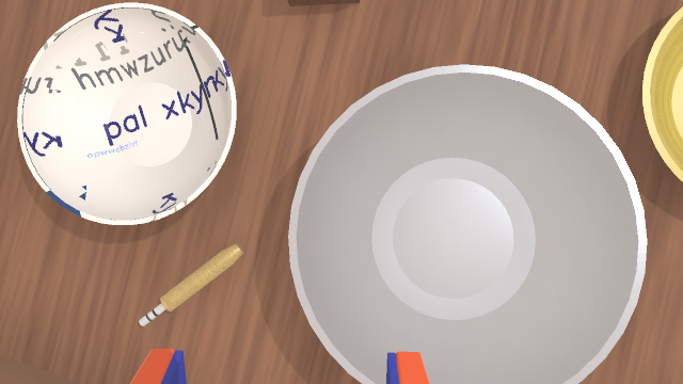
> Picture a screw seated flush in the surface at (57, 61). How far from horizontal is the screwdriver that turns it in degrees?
33
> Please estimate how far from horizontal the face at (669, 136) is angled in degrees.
41
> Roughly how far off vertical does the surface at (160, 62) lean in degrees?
52
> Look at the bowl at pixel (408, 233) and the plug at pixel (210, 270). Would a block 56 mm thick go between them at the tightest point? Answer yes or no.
no
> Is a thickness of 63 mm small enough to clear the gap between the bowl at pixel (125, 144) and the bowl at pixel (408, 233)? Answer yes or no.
no
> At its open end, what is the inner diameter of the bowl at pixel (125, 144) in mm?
88
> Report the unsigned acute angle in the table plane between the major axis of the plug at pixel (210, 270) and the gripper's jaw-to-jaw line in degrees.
38
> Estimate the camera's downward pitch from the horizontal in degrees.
84
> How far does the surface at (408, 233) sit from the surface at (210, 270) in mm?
87
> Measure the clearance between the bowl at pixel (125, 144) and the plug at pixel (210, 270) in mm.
29
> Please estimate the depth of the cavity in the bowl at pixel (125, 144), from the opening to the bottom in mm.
27
